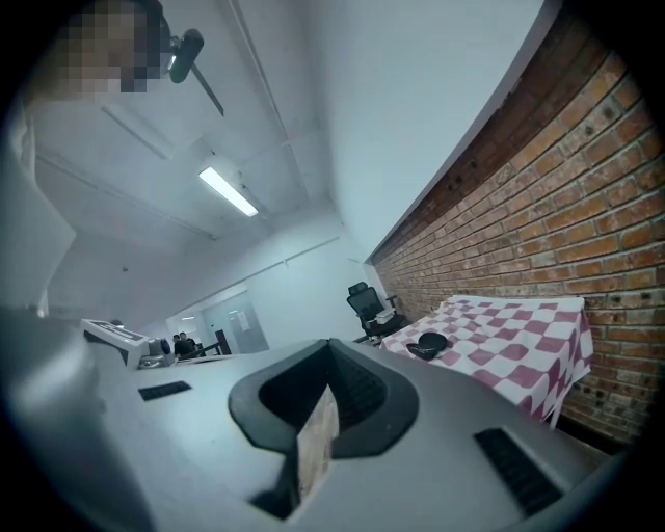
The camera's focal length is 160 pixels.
3D distance between pixel 249,281 and pixel 343,176: 284 centimetres
the case compared to pixel 283,247, nearer: the case
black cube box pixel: not visible
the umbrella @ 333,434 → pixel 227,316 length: no umbrella in view
